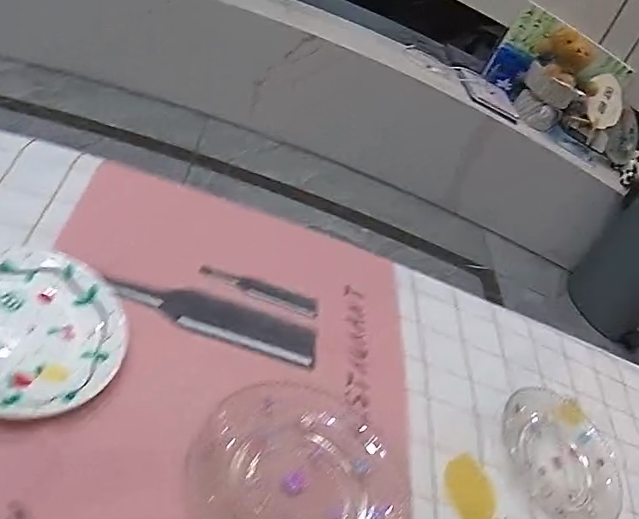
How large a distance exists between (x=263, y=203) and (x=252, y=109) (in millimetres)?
321

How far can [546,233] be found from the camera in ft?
5.782

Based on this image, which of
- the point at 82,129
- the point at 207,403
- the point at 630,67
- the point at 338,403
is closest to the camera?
the point at 207,403

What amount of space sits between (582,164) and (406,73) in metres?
0.554

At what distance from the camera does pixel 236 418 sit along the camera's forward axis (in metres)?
0.414

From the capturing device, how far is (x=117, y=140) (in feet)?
4.449

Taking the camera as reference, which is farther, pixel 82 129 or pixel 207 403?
pixel 82 129

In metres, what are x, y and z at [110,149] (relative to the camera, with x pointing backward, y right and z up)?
(-1.320, -0.438, 0.249)

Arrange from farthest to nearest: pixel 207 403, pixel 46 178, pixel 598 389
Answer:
pixel 598 389 → pixel 46 178 → pixel 207 403

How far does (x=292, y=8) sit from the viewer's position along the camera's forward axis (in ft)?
5.132

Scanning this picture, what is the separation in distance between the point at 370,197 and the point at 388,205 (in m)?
0.050

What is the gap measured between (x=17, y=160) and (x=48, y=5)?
3.541 ft

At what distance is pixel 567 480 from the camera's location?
1.702 ft

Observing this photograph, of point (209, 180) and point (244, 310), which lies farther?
point (209, 180)

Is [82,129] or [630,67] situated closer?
[82,129]

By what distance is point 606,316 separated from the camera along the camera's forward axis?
1651mm

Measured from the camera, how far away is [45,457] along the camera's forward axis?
332 millimetres

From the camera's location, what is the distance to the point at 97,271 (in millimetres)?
459

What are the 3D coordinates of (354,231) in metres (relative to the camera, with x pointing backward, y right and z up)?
(-1.459, 0.080, 0.064)

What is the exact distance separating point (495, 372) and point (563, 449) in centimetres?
9.8

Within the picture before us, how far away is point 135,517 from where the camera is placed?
0.329 meters

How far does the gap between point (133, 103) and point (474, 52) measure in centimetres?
97.4

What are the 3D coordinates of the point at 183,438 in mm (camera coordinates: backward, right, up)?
(-384, -84, -112)
